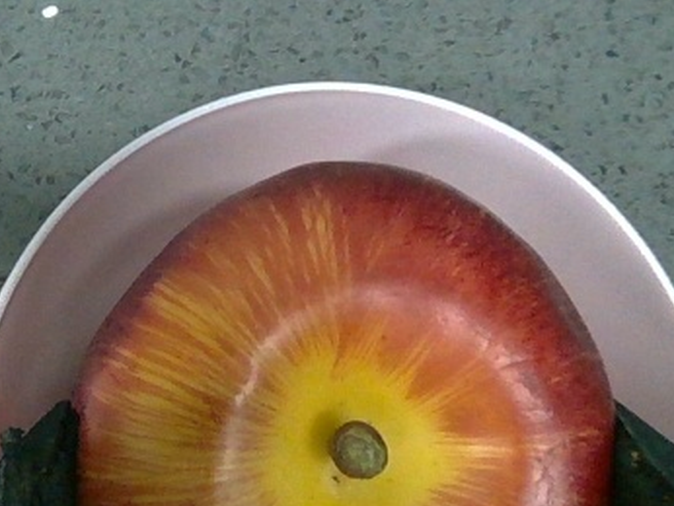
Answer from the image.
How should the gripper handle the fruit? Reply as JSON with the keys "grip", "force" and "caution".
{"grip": "hold it by opposite sides of its body", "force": "gentle but firm", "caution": "avoid bruising the skin or pulling on the stem"}
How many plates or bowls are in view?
There is one.
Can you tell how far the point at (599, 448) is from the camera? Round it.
Judging by eye, the point at (599, 448) is 0.09 m from the camera.
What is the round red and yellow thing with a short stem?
An apple
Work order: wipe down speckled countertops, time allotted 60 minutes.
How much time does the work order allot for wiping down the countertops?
60 minutes
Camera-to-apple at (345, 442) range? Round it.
The apple at (345, 442) sits 0.09 m from the camera.
